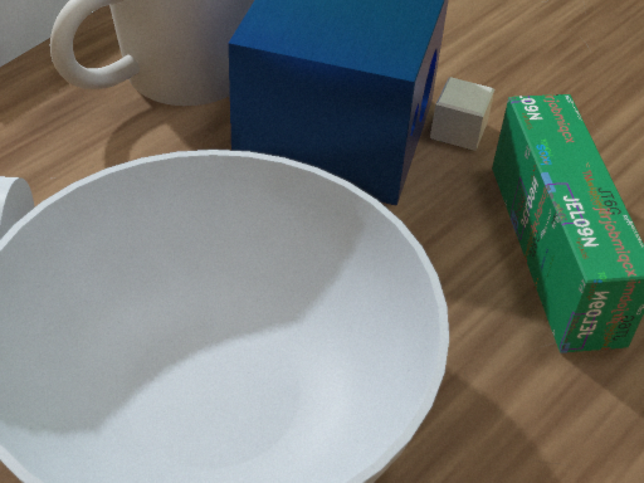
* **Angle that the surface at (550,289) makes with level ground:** 90°
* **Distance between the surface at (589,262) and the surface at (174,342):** 161 mm
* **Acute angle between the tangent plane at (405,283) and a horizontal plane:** 67°
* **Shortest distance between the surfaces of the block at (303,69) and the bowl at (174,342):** 41 mm
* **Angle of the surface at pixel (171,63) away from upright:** 5°
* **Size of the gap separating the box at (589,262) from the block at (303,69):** 37 mm
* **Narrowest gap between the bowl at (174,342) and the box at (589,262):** 57 mm
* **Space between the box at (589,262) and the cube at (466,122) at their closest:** 13 mm
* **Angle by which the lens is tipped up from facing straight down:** 44°
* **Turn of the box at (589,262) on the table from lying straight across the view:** 83°
